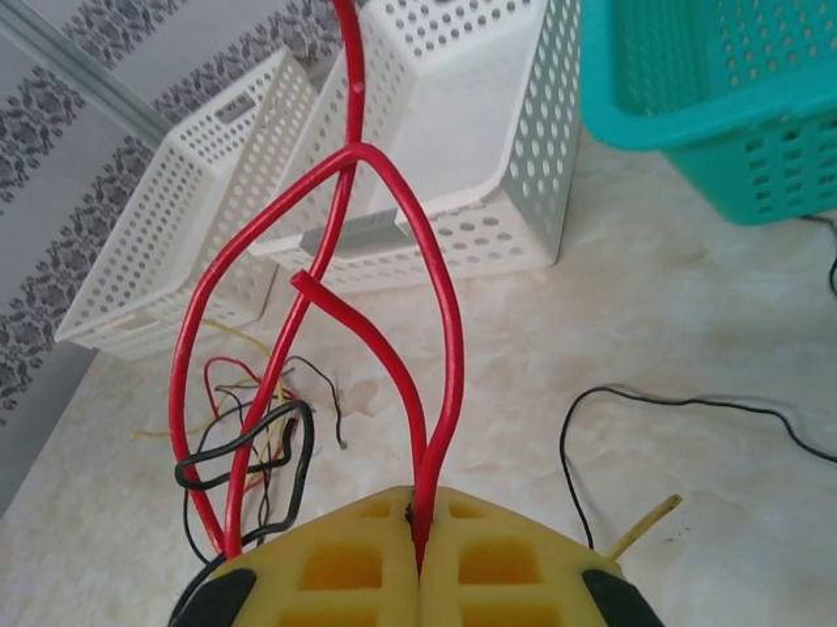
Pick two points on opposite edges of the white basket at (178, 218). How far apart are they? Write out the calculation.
Physical span ~ 38.0 cm
Opposite edges: (102, 349), (288, 54)
Apparent span = sqrt((288 - 102)**2 + (349 - 54)**2) = 349 px
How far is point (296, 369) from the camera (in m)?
0.403
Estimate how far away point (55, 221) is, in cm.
71.2
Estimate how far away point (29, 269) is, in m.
0.685
